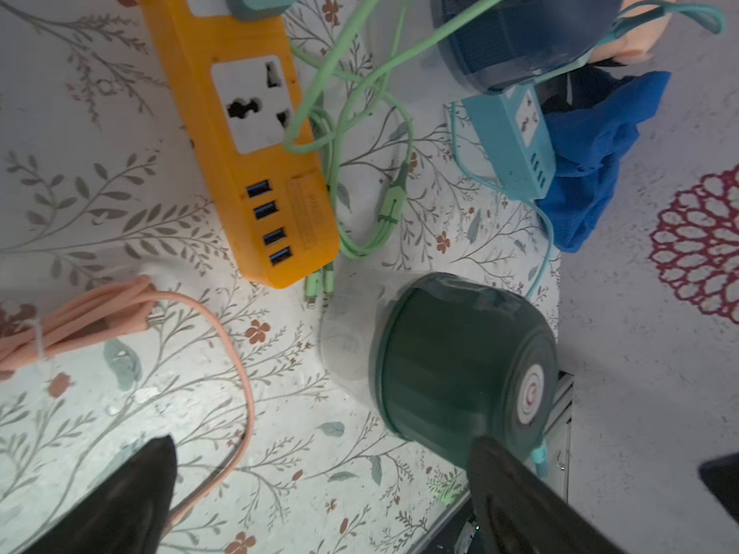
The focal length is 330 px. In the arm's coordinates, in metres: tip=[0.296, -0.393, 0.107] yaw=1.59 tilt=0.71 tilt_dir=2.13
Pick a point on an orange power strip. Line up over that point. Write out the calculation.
Orange power strip: at (226, 58)
Going straight down, the gripper lands at: (217, 350)
Offset right in the image ≈ -0.002 m
Offset up in the image ≈ 0.122 m
Image right, in the arm's axes = (cos(yaw), sin(yaw)) = (cos(1.59), sin(1.59)) = (-0.019, 1.000)
Image up, in the arm's axes = (-sin(yaw), cos(yaw)) = (-1.000, -0.019)
Move = offset right × image right + offset up × image up = -0.002 × (-0.019, 1.000) + 0.122 × (-1.000, -0.019) = (-0.122, -0.004) m
New position = tip + move = (0.296, -0.393) + (-0.122, -0.004) = (0.174, -0.397) m
Distance to move = √((-0.122)² + (-0.004)²) = 0.122 m
Lined up to begin with (within 0.02 m)? 0.122 ≥ 0.02, so no
